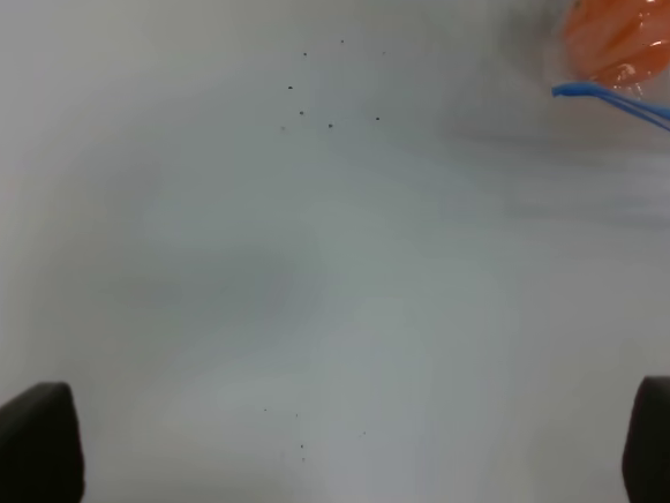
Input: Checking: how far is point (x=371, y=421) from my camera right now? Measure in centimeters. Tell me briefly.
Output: 36.7 centimetres.
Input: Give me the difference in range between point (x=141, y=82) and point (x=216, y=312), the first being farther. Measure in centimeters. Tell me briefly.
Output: 10.3 centimetres behind.
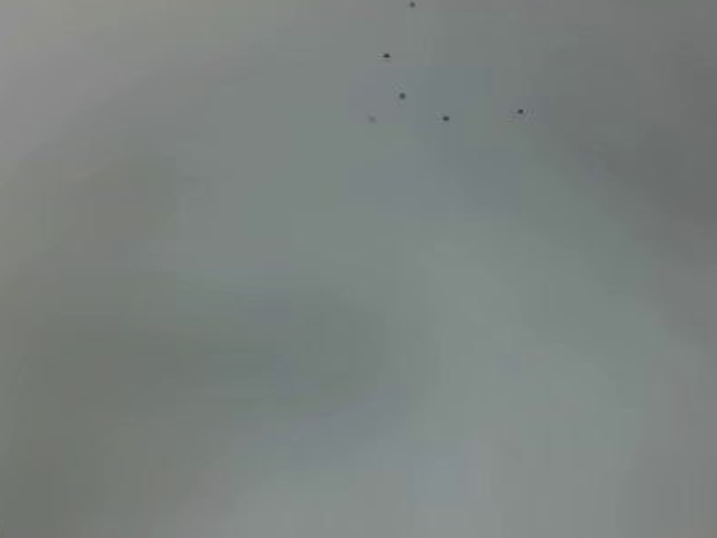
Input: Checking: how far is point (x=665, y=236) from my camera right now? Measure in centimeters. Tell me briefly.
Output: 43.7 centimetres.
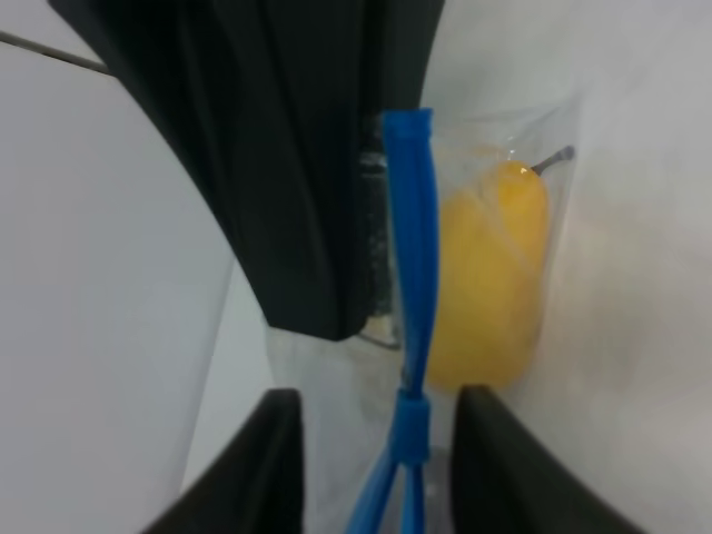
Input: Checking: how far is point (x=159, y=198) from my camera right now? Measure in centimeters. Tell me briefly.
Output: 45.7 centimetres.
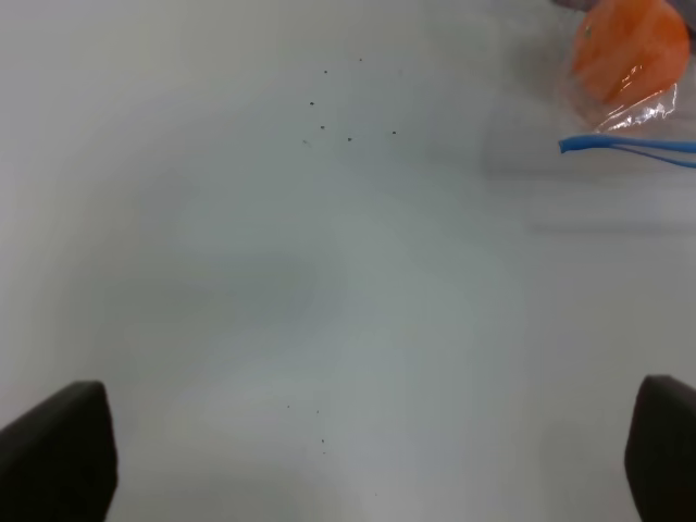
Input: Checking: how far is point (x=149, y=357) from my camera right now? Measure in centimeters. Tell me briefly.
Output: 39.2 centimetres.
